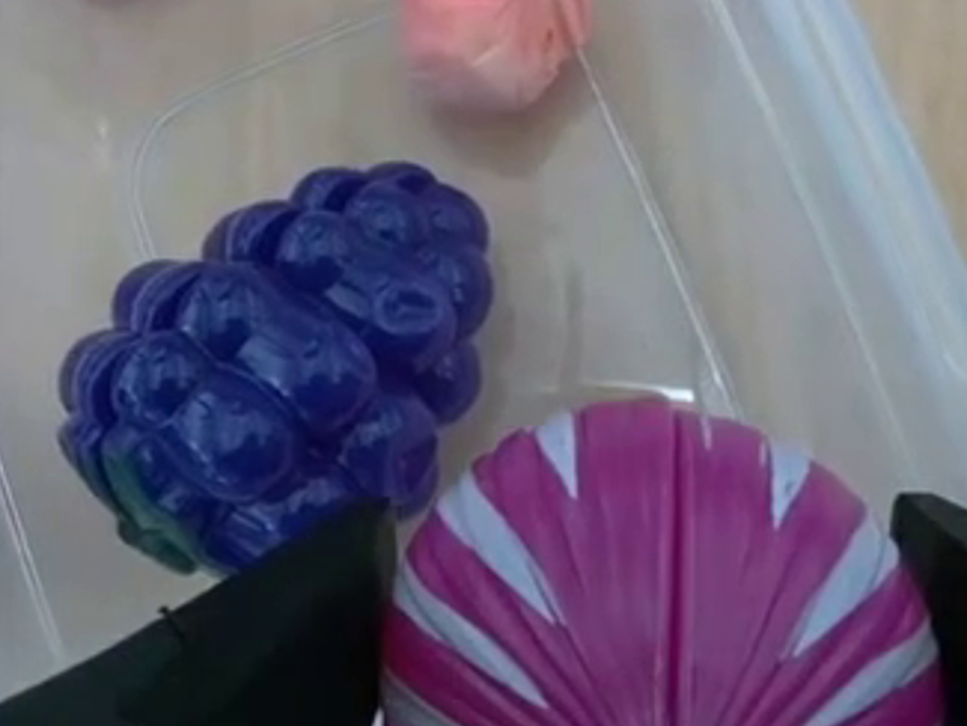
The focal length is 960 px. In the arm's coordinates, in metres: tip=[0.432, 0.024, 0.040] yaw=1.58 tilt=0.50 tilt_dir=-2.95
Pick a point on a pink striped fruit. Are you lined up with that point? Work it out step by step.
Pink striped fruit: pixel (667, 679)
Going straight down, the gripper lands at: (642, 534)
Gap right in the picture ≈ 0.002 m
Gap up in the picture ≈ -0.011 m
Picture right, in the arm's axes = (cos(yaw), sin(yaw)) = (cos(1.58), sin(1.58)) = (-0.009, 1.000)
Picture up, in the arm's axes = (-sin(yaw), cos(yaw)) = (-1.000, -0.009)
Move = gap right · picture right + gap up · picture up = 0.002 · (-0.009, 1.000) + (-0.011) · (-1.000, -0.009) = (0.011, 0.002) m
New position = tip + move = (0.432, 0.024) + (0.011, 0.002) = (0.443, 0.026) m
Length of the move = √(0.011² + 0.002²) = 0.011 m
Lined up (within 0.02 m)? 0.011 < 0.02, so yes
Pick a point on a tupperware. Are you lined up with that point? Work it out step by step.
Tupperware: pixel (13, 132)
Going straight down, the gripper lands at: (642, 534)
Gap right in the picture ≈ -0.107 m
Gap up in the picture ≈ 0.066 m
Picture right, in the arm's axes = (cos(yaw), sin(yaw)) = (cos(1.58), sin(1.58)) = (-0.009, 1.000)
Picture up, in the arm's axes = (-sin(yaw), cos(yaw)) = (-1.000, -0.009)
Move = gap right · picture right + gap up · picture up = -0.107 · (-0.009, 1.000) + 0.066 · (-1.000, -0.009) = (-0.065, -0.108) m
New position = tip + move = (0.432, 0.024) + (-0.065, -0.108) = (0.367, -0.084) m
Length of the move = √((-0.065)² + (-0.108)²) = 0.126 m
Lined up (within 0.02 m)? 0.126 ≥ 0.02, so no
